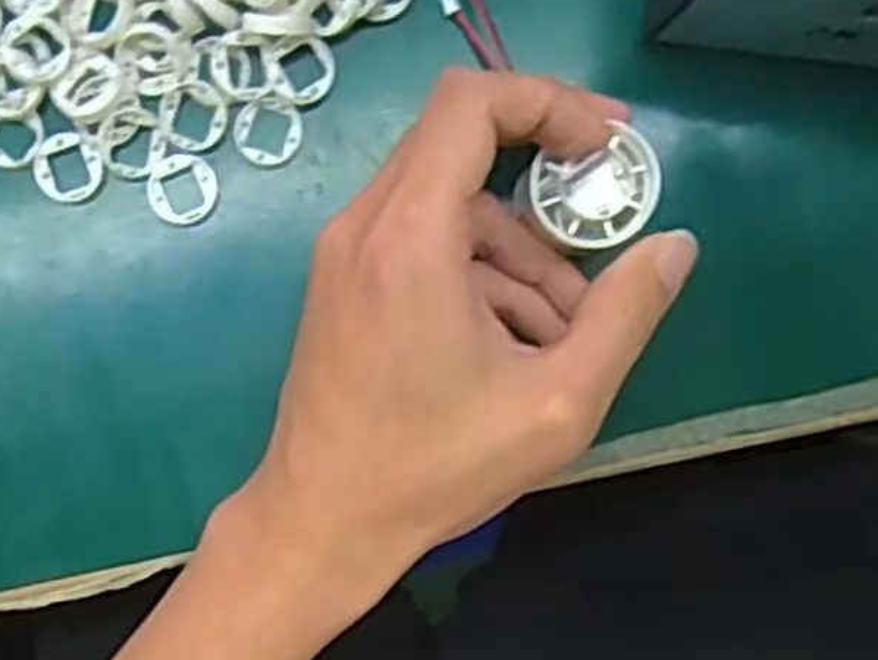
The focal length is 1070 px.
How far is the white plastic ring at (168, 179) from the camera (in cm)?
34.7
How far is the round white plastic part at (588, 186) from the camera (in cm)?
31.1
